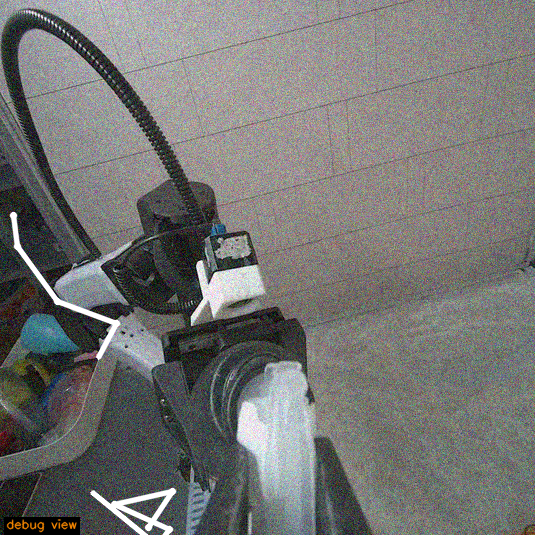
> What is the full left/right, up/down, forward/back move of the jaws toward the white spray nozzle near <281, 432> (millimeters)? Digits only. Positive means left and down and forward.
(0, -13, -4)
